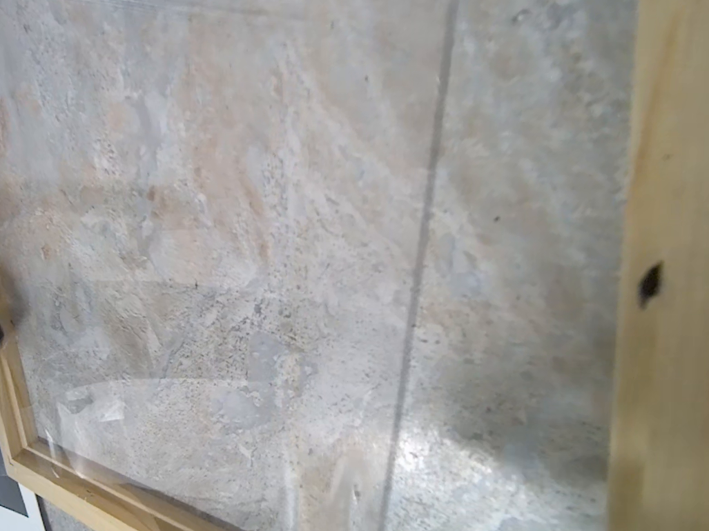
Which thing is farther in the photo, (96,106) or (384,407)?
(96,106)

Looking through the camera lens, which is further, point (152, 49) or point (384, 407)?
point (152, 49)

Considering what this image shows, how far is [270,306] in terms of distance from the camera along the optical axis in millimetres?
144

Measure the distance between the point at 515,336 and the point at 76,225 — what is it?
0.615 ft

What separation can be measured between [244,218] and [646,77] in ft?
0.33

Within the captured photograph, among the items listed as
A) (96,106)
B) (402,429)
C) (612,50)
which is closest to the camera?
(612,50)

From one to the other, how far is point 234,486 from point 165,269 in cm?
8.2

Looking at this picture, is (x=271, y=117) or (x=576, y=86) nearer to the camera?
(x=576, y=86)

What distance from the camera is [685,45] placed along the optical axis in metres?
0.08

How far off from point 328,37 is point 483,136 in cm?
4.6

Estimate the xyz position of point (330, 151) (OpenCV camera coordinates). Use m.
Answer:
(-0.007, -0.026, 0.126)

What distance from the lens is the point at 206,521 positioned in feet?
0.58

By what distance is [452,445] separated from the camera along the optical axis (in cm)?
11.6

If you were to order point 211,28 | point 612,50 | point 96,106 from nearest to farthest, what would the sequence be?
point 612,50
point 211,28
point 96,106

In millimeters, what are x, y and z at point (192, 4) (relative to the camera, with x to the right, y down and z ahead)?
(-49, -71, 146)

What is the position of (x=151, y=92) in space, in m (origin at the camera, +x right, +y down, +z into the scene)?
(-0.070, -0.054, 0.161)

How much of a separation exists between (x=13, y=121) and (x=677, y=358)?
26.6 cm

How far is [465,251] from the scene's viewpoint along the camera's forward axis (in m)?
0.11

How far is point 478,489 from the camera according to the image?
0.373 feet

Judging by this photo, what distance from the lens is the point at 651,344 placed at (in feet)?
0.28

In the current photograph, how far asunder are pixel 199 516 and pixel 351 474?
3.47 inches

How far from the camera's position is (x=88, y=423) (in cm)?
22.1

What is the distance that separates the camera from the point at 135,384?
192 mm
